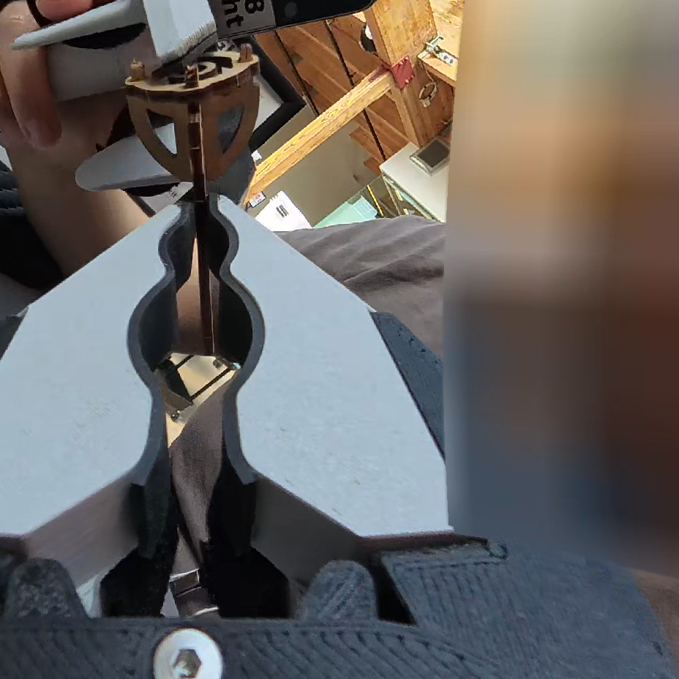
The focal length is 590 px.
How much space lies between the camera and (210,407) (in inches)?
17.10

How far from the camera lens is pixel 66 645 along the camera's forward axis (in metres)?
0.052

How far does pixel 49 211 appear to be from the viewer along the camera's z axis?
0.314 metres

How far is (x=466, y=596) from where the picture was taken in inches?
2.65

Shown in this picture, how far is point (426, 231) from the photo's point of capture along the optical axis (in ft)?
1.698

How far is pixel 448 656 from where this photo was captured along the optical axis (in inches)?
2.30

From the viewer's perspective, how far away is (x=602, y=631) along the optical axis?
0.222 ft

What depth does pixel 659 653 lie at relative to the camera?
67mm

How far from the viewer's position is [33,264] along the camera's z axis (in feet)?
1.090
